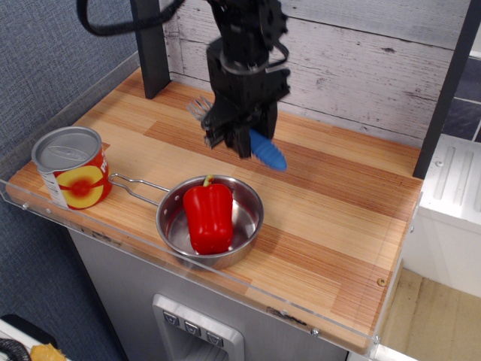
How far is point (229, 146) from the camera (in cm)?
45.5
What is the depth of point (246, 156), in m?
0.446
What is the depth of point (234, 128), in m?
0.406
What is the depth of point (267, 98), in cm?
42.5
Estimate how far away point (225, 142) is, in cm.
44.7
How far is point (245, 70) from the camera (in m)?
0.361
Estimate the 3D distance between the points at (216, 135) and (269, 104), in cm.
6.0
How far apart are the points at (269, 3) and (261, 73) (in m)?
0.070
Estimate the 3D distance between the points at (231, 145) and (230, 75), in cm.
8.8
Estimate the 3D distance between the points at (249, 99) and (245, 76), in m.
0.029
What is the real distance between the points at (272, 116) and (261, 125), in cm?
2.1
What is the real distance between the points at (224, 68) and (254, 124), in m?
0.100
